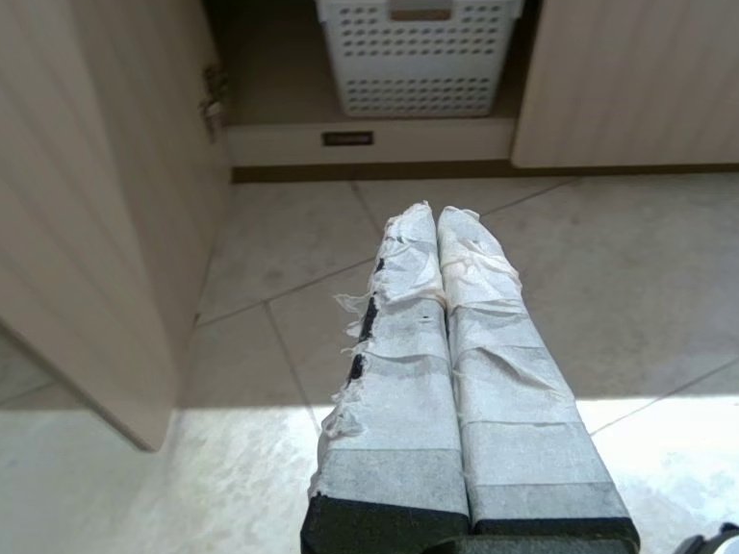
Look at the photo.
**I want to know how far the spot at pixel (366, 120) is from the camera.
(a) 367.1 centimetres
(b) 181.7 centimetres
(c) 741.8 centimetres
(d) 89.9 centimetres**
d

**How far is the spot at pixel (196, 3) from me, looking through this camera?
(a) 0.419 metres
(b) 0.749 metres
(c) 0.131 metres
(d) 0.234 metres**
b

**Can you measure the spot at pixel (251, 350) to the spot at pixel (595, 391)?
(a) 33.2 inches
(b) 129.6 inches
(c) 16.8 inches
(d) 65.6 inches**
c

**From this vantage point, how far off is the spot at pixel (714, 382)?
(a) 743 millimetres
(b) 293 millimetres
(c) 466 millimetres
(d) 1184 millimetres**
a

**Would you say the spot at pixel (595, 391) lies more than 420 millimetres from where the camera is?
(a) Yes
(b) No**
a

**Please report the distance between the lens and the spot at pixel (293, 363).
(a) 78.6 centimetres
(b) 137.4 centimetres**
a

